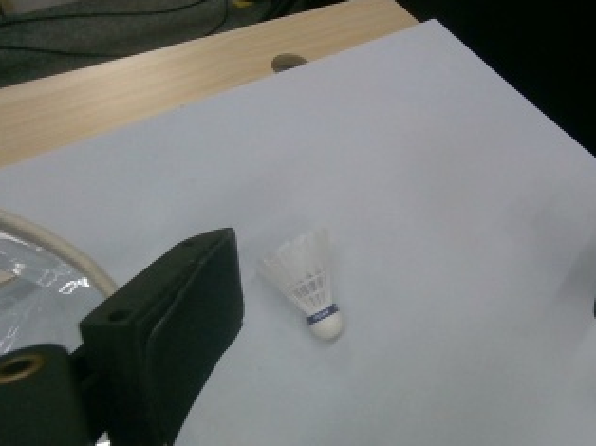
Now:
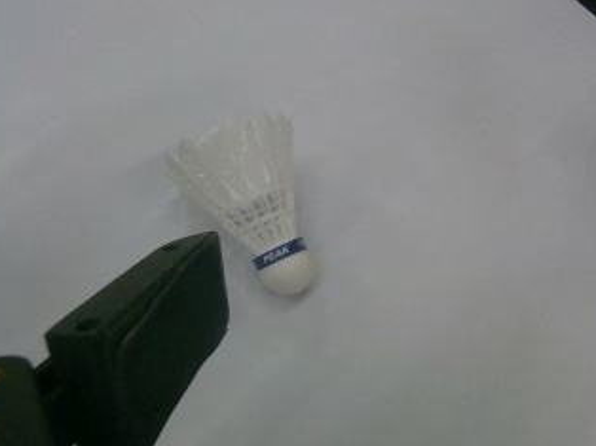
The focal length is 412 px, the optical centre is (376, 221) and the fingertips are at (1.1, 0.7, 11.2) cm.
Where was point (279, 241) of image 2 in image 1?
[323, 306]
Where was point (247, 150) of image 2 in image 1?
[304, 253]
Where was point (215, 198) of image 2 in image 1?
[285, 282]
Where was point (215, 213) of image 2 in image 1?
[285, 291]
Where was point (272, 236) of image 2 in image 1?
[319, 303]
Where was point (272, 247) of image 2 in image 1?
[319, 310]
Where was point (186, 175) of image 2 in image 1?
[270, 270]
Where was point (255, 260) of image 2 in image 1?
[307, 318]
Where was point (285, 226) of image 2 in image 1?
[326, 297]
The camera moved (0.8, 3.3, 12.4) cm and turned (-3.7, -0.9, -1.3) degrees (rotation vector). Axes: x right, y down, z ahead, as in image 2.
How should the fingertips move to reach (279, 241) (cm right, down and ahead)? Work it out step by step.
Same point in image 1: (323, 306)
Lens distortion: small
Corrected for the turn = (323, 306) rotated by (3.7, 0.9, 1.3) degrees = (329, 277)
Parallax in x = 329 - 279 = 50 px
Pixels from centre = 329 - 376 = -47 px
Depth = (focal length * move right - pixels from centre * move ahead) / parallax = (412 * 0.8 - (-47) * 12.4) / 50 = (329.6 - (-582.8)) / 50 = 912.4 / 50 = 18.2 cm
Right of the camera = (x - centre x) * depth / focal length = (279 - 376) * 18.2 / 412 = -4.3 cm
Down from the camera = (y - centre y) * depth / focal length = (241 - 221) * 18.2 / 412 = 0.9 cm
Offset = (right, down, depth) - fingertips = (-4.3, 0.9, 18.2) - (1.1, 0.7, 11.2) = (-5.4, 0.2, 7.0) cm
Between the fingers? no
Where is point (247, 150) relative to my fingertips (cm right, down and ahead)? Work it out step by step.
Same point in image 1: (304, 253)
Lens distortion: small
Corrected for the turn = (304, 253) rotated by (3.7, 0.9, 1.3) degrees = (310, 225)
Parallax in y = 225 - 150 = 75 px
Pixels from centre = 225 - 221 = 4 px
Depth = (focal length * move down - pixels from centre * move ahead) / parallax = (412 * 3.3 - 4 * 12.4) / 75 = (1359.6 - 49.6) / 75 = 1310 / 75 = 17.5 cm
Right of the camera = (x - centre x) * depth / focal length = (247 - 376) * 17.5 / 412 = -5.5 cm
Down from the camera = (y - centre y) * depth / focal length = (150 - 221) * 17.5 / 412 = -3.0 cm
Offset = (right, down, depth) - fingertips = (-5.5, -3.0, 17.5) - (1.1, 0.7, 11.2) = (-6.6, -3.7, 6.3) cm
Between the fingers? no
